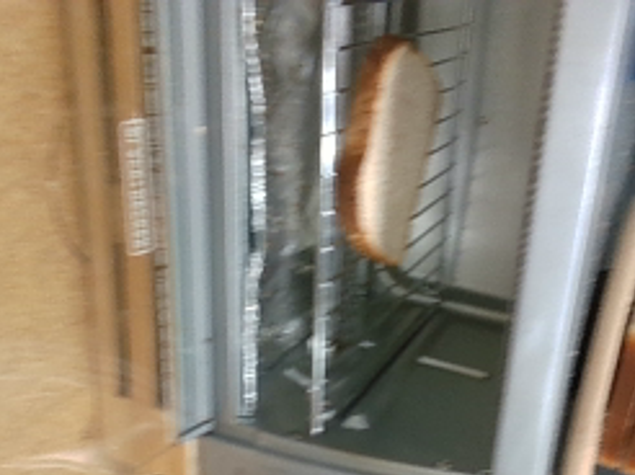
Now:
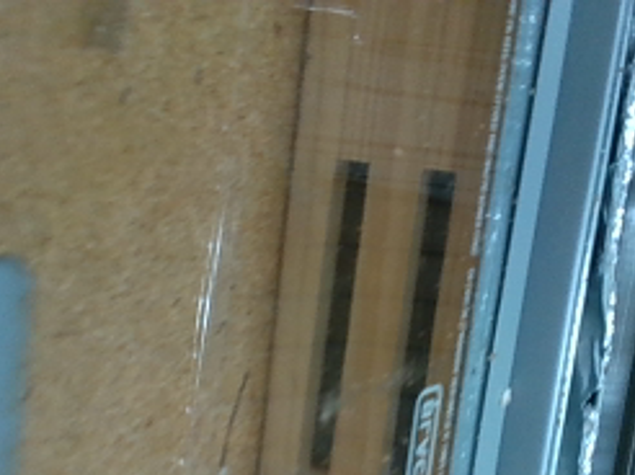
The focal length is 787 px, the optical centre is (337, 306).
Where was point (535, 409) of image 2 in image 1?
[222, 137]
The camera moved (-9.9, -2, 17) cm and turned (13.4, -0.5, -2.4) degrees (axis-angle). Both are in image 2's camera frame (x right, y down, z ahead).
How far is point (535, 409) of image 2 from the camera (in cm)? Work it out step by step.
Match in image 1: (222, 137)
Lens distortion: small
Corrected for the turn = (222, 137) rotated by (-13.4, 0.5, 2.4) degrees = (235, 319)
Shift in x = 235 - 535 = -300 px
Pixels from centre = 235 - 337 = -102 px
Depth = (focal length · move right - pixels from centre · move ahead) / shift = (787 · (-9.9) - (-102) · 17) / (-300) = (-7791.3 - (-1734)) / (-300) = -6057.3 / (-300) = 20.2 cm
